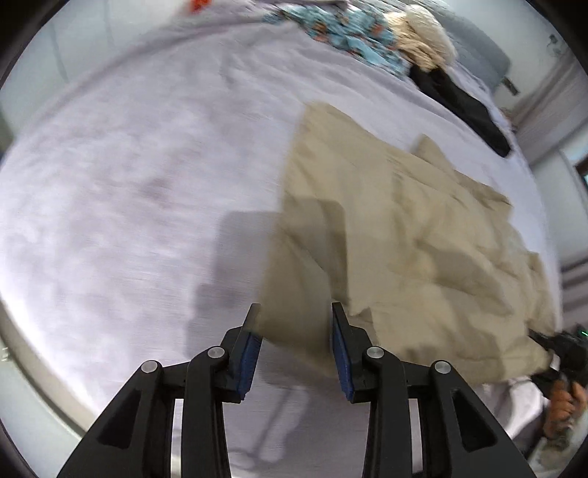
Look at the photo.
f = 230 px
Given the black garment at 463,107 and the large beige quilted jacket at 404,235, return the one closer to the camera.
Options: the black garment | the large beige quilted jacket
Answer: the large beige quilted jacket
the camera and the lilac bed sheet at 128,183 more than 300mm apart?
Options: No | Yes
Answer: No
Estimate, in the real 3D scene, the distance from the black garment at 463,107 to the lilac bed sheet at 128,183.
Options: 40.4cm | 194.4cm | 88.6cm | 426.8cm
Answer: 88.6cm
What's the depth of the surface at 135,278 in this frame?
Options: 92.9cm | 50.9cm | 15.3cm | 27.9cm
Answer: 15.3cm
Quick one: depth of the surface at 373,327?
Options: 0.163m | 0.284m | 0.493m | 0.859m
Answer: 0.163m
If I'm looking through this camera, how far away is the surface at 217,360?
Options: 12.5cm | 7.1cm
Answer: 7.1cm
